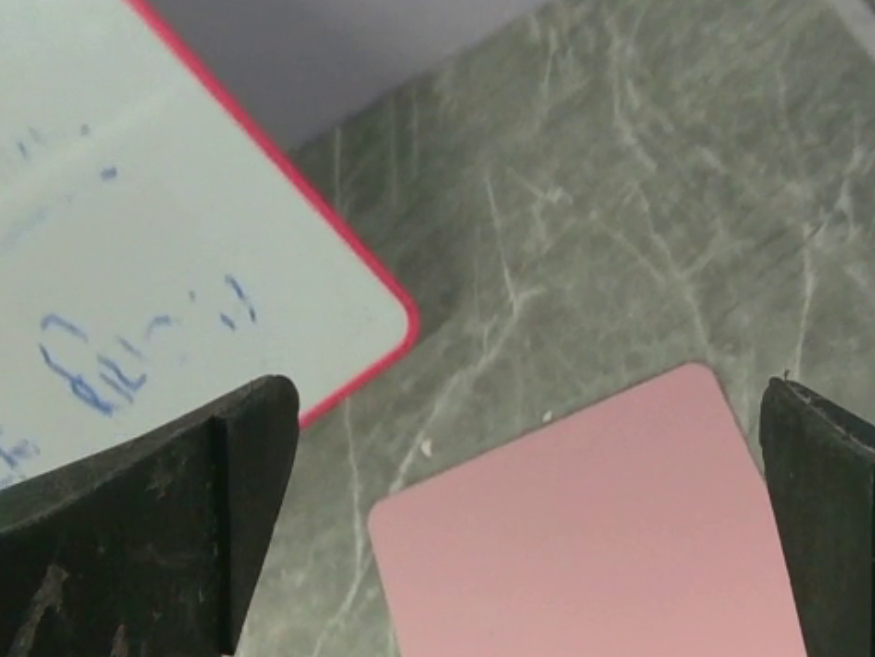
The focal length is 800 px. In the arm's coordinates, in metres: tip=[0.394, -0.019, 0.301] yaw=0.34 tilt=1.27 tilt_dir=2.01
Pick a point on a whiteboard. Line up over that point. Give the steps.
Whiteboard: pixel (56, 259)
Spot straight below the gripper: (727, 538)
Gap right in the image ~ -0.309 m
Gap up in the image ~ 0.131 m
Image right, in the arm's axes = (cos(yaw), sin(yaw)) = (cos(0.34), sin(0.34)) = (0.943, 0.333)
Image up, in the arm's axes = (-sin(yaw), cos(yaw)) = (-0.333, 0.943)
Move = gap right * image right + gap up * image up = -0.309 * (0.943, 0.333) + 0.131 * (-0.333, 0.943) = (-0.335, 0.021) m
Goal = tip + move = (0.394, -0.019) + (-0.335, 0.021) = (0.059, 0.002) m
Length of the move = sqrt((-0.335)**2 + 0.021**2) = 0.336 m
Lined up already (within 0.02 m)? 0.336 >= 0.02, so no
